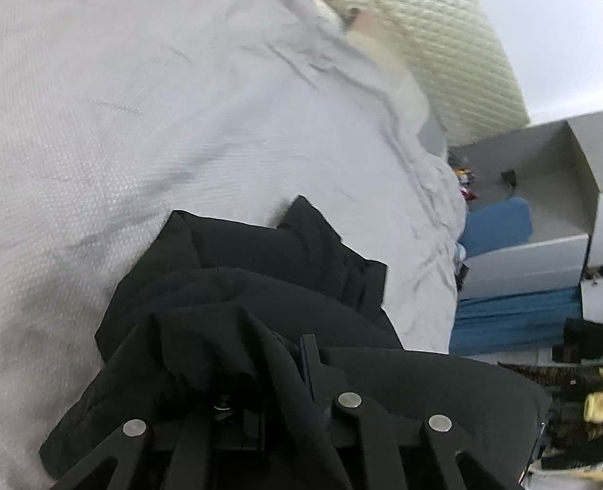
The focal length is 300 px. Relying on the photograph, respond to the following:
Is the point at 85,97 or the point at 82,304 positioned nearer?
the point at 82,304

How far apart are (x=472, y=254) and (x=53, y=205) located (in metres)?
1.70

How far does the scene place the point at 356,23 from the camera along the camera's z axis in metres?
0.83

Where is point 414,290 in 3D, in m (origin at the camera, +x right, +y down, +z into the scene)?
(0.302, 0.118, 0.743)

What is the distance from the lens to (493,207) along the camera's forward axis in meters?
1.09

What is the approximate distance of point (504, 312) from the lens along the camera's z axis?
1.79 meters

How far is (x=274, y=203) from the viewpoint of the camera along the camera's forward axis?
0.44 meters

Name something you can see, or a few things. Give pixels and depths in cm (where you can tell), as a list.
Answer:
- bed (48, 137): 21.5 cm
- blue cushion (497, 226): 118.1 cm
- grey cabinet (574, 175)

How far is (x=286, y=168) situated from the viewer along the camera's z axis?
47.9 cm

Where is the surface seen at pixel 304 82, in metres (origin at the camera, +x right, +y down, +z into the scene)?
(0.012, -0.350, 0.571)

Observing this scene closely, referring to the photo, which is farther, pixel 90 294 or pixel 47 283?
pixel 90 294

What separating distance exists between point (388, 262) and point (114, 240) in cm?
57.3

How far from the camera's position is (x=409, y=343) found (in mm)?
677

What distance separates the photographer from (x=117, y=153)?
0.887 ft

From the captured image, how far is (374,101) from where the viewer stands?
0.72m

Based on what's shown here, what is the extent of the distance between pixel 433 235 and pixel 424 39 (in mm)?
801

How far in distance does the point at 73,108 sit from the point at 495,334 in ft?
8.06

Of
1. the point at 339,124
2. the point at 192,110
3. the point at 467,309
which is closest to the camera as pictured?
the point at 192,110
